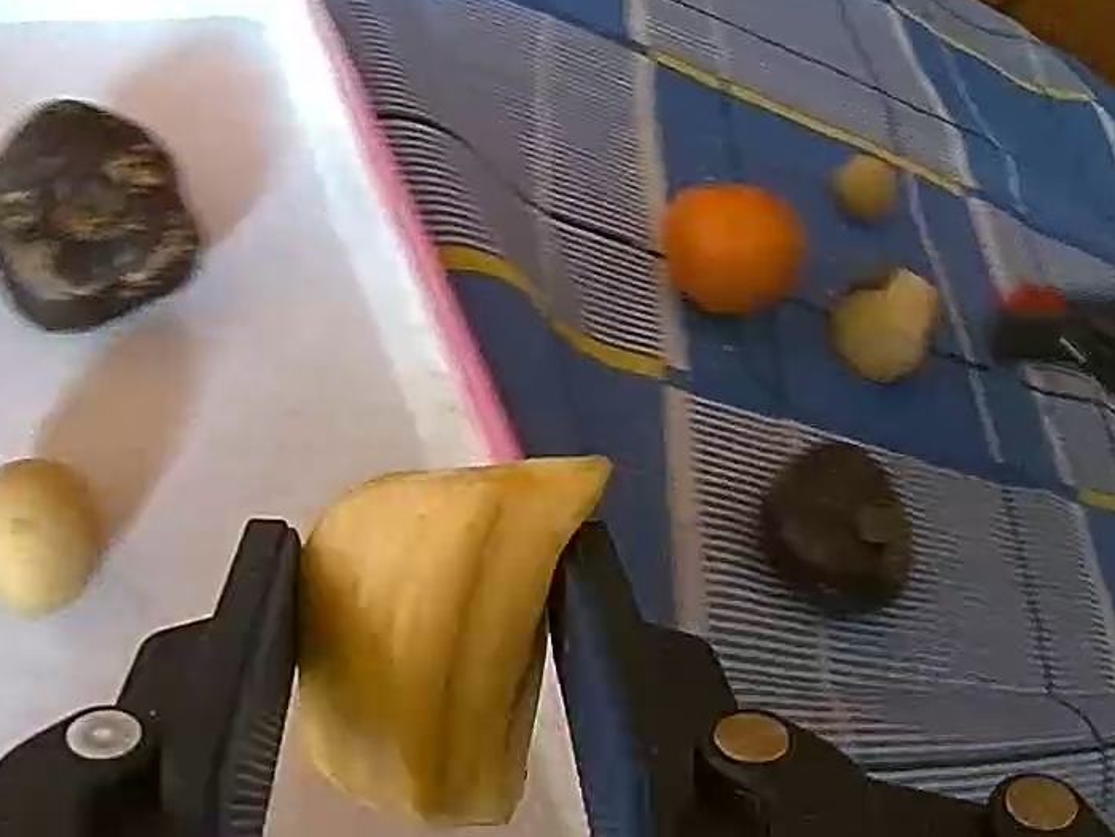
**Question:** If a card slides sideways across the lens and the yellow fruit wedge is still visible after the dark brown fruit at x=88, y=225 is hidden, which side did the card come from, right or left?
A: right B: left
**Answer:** B

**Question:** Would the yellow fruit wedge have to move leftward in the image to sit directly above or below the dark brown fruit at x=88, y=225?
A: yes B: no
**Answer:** A

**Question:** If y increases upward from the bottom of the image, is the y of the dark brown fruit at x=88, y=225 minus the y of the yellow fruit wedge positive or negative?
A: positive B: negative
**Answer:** A

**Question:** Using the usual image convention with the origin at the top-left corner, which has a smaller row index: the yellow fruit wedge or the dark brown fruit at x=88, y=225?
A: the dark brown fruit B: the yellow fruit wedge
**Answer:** A

